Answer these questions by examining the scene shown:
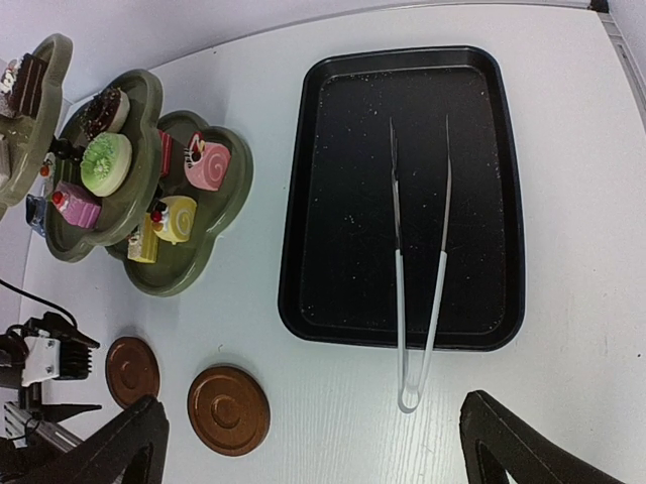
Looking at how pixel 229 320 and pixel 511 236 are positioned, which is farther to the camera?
pixel 229 320

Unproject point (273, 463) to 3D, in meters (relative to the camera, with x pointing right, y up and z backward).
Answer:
(-0.048, -0.248, -0.334)

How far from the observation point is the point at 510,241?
0.993 ft

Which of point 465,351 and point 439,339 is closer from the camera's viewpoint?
point 465,351

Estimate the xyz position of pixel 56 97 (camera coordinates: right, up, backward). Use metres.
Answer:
(-0.210, 0.118, -0.209)

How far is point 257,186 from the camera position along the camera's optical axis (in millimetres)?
422

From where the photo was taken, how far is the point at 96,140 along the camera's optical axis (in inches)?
11.97

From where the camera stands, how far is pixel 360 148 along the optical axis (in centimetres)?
38.6

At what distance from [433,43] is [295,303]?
1.221ft

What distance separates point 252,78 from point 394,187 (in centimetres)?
28.0

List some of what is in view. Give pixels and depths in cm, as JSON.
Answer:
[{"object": "black tray", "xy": [344, 202], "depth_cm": 37.7}, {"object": "green doughnut", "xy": [106, 164], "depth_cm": 28.8}, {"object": "pink roll", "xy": [207, 166], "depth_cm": 40.5}, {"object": "yellow cake", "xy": [174, 220], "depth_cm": 40.2}]

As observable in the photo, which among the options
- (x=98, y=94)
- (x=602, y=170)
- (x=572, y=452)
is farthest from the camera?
(x=98, y=94)

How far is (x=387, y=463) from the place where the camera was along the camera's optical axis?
298mm

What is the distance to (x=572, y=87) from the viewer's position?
0.315 meters

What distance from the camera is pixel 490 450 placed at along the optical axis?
73mm

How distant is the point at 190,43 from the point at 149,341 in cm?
51.3

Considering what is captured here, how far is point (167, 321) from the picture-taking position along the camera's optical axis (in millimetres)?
422

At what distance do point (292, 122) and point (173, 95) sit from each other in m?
0.257
